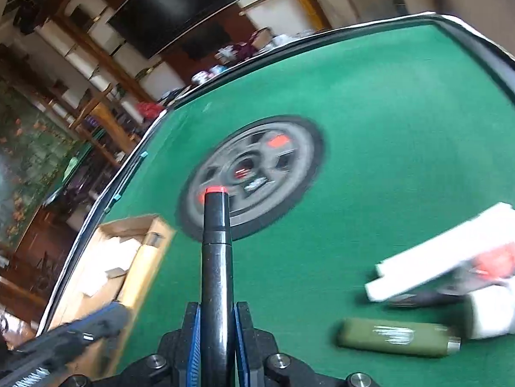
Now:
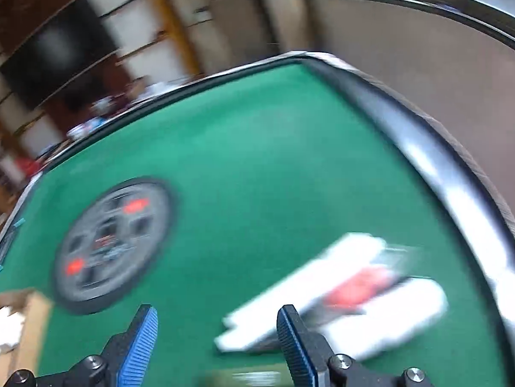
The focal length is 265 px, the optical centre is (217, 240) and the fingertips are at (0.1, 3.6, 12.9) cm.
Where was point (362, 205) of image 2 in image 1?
[500, 179]
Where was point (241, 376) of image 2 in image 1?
[383, 330]
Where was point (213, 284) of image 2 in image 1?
[357, 230]
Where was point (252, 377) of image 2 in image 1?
[395, 334]
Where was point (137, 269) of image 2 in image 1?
[277, 203]
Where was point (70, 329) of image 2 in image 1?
[193, 256]
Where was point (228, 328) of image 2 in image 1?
[378, 277]
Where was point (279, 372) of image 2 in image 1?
[420, 332]
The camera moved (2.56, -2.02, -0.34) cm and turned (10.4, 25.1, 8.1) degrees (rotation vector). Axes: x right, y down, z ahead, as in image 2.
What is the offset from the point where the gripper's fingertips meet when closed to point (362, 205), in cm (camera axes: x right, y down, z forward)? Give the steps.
Same point in image 1: (500, 179)
Lens distortion: too large to triangulate
Depth ≈ 22.5 cm
Right of the camera ≈ 13.9 cm
Down from the camera ≈ -3.4 cm
From the fingertips = (right, down, depth) − fingertips = (13.9, -3.4, 22.5) − (0.1, 3.6, 12.9) = (13.8, -7.0, 9.6) cm
Between the fingers? no
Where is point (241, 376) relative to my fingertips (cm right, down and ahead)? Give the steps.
Same point in image 1: (383, 330)
Lens distortion: too large to triangulate
Depth ≈ 17.0 cm
Right of the camera ≈ 1.7 cm
Down from the camera ≈ 9.7 cm
From the fingertips = (right, down, depth) − fingertips = (1.7, 9.7, 17.0) − (0.1, 3.6, 12.9) = (1.6, 6.1, 4.1) cm
Between the fingers? no
